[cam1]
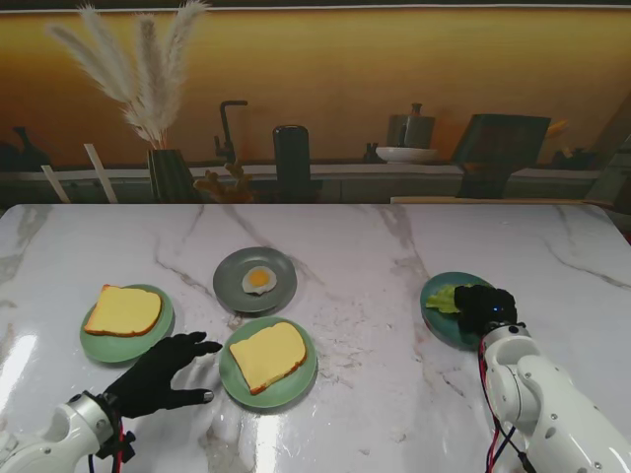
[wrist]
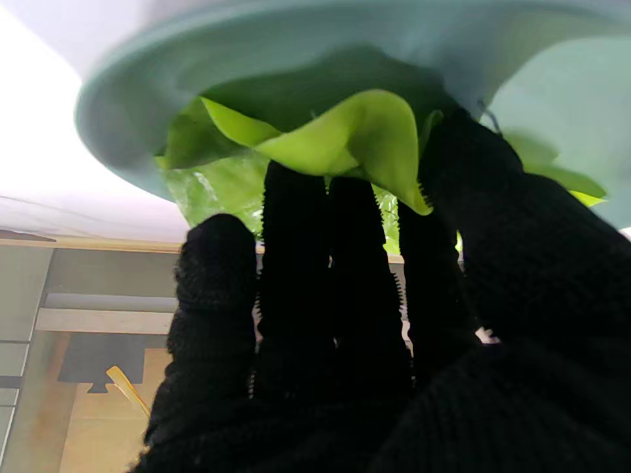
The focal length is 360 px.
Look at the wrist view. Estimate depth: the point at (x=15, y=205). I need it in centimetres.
32.6 centimeters.
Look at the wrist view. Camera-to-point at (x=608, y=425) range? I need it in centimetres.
4.1 centimeters.
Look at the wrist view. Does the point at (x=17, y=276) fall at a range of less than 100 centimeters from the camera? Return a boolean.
True
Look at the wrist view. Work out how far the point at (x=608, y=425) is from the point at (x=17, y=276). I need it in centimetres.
62.5 centimeters.
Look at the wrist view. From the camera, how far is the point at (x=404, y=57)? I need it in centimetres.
6.9 centimeters.
